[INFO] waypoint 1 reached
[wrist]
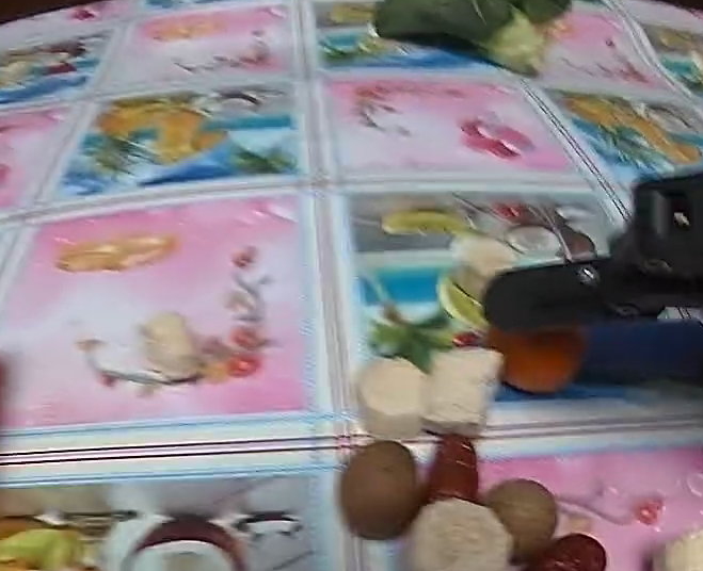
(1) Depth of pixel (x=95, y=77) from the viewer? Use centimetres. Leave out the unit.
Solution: 44.4
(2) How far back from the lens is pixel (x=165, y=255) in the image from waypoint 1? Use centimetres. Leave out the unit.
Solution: 27.0
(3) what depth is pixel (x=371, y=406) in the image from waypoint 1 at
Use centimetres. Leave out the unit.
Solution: 19.3
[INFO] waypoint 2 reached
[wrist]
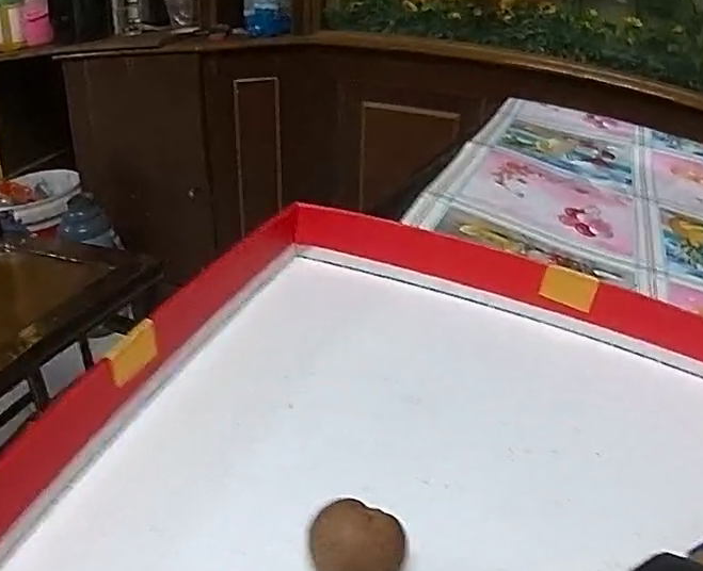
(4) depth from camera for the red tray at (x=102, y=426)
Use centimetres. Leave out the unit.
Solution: 20.1
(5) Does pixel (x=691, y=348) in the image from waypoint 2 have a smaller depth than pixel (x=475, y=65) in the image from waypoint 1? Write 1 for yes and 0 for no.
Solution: 1
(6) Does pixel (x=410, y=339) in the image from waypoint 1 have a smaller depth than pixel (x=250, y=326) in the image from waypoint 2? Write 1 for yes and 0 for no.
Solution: 1
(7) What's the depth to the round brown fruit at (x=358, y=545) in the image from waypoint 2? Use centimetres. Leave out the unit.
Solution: 15.2
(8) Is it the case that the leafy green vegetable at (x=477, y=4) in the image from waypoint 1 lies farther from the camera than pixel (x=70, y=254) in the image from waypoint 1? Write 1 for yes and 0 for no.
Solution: 1
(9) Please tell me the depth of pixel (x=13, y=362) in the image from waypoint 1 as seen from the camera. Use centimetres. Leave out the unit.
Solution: 22.2
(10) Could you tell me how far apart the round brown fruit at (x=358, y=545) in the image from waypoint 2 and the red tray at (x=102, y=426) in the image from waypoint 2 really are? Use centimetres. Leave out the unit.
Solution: 9.9
